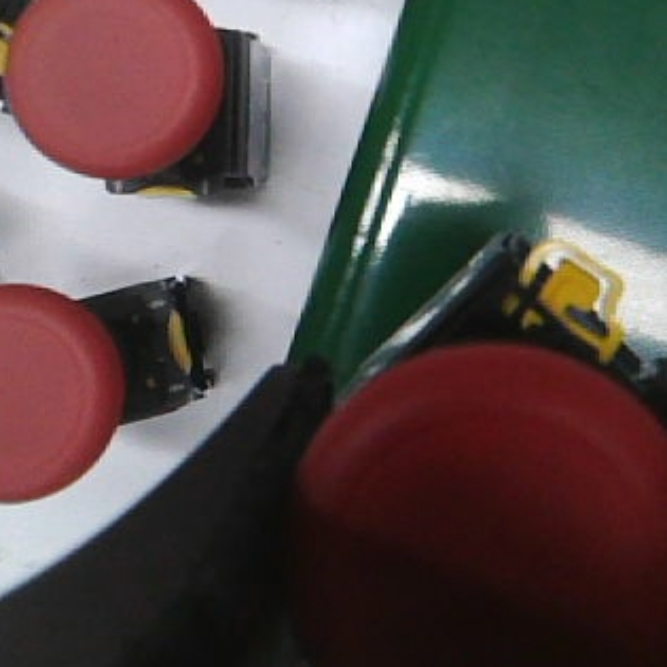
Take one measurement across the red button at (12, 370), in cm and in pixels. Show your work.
Real size ~ 3.7 cm
Edge pixels: (12, 286), (12, 500)
Size in pixels = 500 - 286 = 214 px
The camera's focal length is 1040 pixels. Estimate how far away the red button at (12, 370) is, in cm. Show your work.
Distance from the camera = focal length * real size / size in pixels = 1040 * 3.7 / 214 = 18.0 cm
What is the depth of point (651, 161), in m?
0.192
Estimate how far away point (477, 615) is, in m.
0.095
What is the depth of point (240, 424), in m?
0.106
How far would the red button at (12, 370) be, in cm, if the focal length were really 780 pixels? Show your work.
Distance from the camera = focal length * real size / size in pixels = 780 * 3.7 / 214 = 13.5 cm
